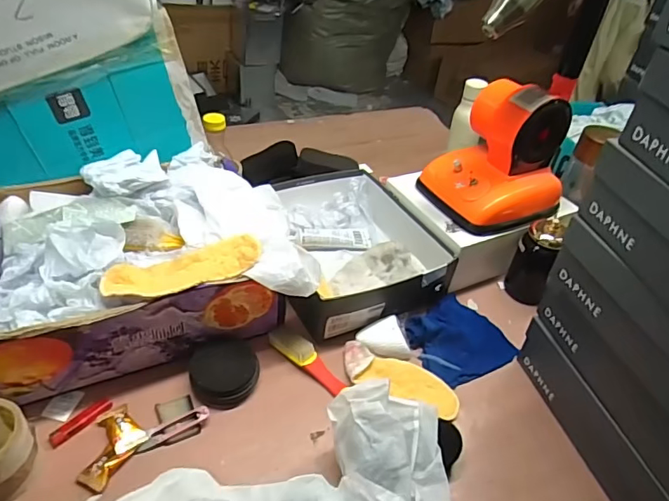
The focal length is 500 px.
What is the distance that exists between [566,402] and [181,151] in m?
0.710

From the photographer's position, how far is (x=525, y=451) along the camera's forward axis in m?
0.664

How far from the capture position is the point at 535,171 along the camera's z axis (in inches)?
33.90

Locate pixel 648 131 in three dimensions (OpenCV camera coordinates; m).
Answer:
(0.296, -0.112, 0.468)

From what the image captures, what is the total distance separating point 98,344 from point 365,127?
890mm

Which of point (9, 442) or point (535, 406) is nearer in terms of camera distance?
point (9, 442)

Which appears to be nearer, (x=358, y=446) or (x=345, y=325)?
(x=358, y=446)

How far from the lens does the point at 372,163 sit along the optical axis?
3.957 feet

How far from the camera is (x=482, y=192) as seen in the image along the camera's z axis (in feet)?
2.717

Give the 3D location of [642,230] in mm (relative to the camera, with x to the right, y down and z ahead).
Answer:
(303, -20, 488)

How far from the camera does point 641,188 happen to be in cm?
48.2

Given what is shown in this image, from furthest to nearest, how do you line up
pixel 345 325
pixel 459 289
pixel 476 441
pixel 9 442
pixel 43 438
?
pixel 459 289
pixel 345 325
pixel 476 441
pixel 43 438
pixel 9 442

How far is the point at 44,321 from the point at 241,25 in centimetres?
247.1

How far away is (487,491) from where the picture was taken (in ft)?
2.041

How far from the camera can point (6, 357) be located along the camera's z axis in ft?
1.908

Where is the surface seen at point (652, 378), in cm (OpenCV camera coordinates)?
(32.5, 13.1, 50.8)

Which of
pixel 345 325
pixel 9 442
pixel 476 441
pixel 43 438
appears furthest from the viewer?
pixel 345 325

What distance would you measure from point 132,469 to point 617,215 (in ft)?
2.016

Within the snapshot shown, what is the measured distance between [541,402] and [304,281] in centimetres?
38.5

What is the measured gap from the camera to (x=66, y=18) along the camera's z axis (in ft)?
2.144

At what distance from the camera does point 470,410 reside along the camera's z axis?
70.6 cm

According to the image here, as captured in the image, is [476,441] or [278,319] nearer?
[476,441]

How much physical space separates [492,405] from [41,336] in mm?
597
